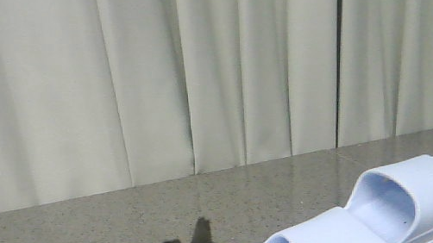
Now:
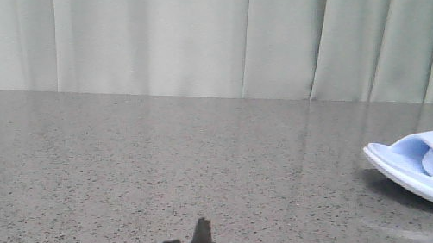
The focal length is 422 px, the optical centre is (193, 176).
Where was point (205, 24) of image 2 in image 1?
[80, 128]
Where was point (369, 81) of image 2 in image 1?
[243, 147]
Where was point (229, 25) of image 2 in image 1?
[104, 125]
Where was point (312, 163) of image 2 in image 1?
out of view
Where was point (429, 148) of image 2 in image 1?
out of view
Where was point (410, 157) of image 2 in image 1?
out of view
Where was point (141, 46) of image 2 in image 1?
[20, 161]
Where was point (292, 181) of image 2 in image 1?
out of view
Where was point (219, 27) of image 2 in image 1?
[94, 128]
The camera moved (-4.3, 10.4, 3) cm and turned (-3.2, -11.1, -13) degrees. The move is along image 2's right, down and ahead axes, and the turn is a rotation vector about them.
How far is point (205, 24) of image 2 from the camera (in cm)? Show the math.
In image 1: (80, 128)
Lens distortion: small
Without the rotation = (80, 128) rotated by (3.2, 11.1, 13) degrees = (179, 91)
Disparity in y = 91 - 24 = 67 px
Pixels from centre = 91 - 176 = -85 px
Depth = (focal length · move down - pixels from centre · move ahead) / disparity = (422 · 10.4 - (-85) · 3) / 67 = (4388.8 - (-255)) / 67 = 4643.8 / 67 = 69.3 cm
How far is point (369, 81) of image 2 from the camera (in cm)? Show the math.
In image 1: (243, 147)
Lens distortion: small
Without the rotation = (243, 147) rotated by (3.2, 11.1, 13) degrees = (337, 144)
Disparity in y = 144 - 81 = 63 px
Pixels from centre = 144 - 176 = -32 px
Depth = (focal length · move down - pixels from centre · move ahead) / disparity = (422 · 10.4 - (-32) · 3) / 63 = (4388.8 - (-96)) / 63 = 4484.8 / 63 = 71.2 cm
